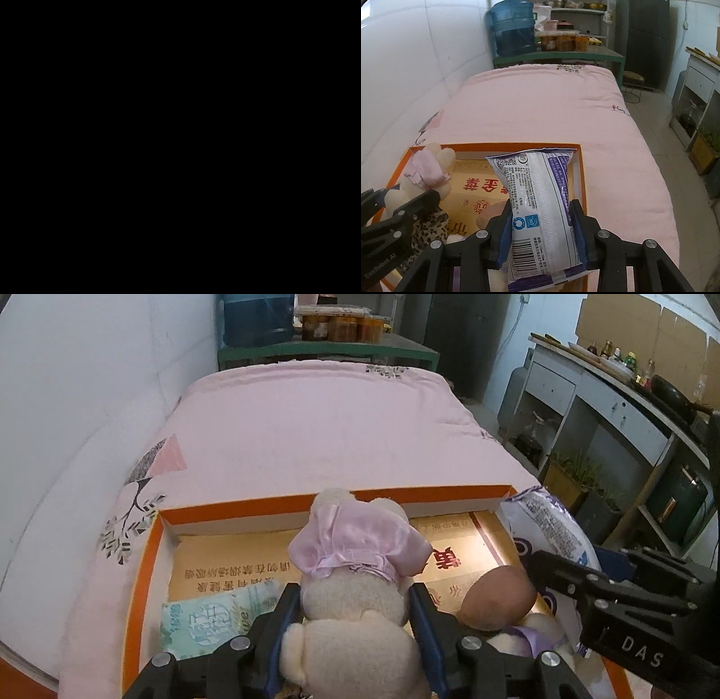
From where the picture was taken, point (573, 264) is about 3.1 in away.
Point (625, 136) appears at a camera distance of 10.0 in.
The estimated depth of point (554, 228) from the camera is 3.5 in.
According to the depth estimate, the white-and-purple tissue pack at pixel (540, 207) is 3.8 in from the camera.
